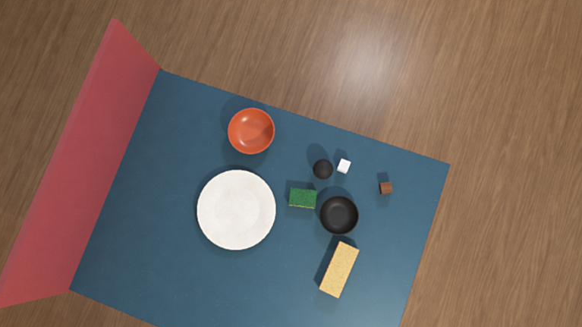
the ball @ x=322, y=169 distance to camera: 1.3 meters
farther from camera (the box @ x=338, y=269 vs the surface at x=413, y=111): The surface at x=413, y=111
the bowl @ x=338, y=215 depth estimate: 1.3 meters
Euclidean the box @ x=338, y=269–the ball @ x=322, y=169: 0.3 meters
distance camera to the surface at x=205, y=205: 1.4 meters
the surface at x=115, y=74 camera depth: 1.2 meters
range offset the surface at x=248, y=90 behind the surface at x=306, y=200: 1.0 meters
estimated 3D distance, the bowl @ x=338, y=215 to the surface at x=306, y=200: 0.1 meters
